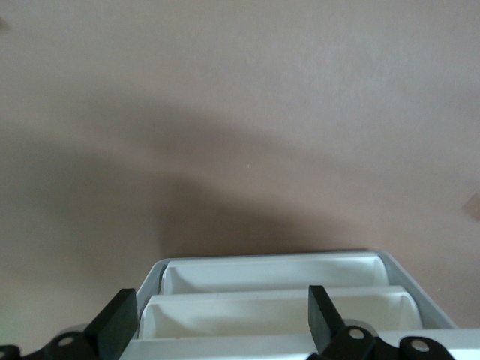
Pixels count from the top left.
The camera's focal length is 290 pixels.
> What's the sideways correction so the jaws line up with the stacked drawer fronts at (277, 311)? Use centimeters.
right: 4.4 centimetres
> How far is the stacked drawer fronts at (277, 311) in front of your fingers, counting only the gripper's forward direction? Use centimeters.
11.0 centimetres
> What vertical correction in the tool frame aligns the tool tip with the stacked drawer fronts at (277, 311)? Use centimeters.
down: 7.2 centimetres
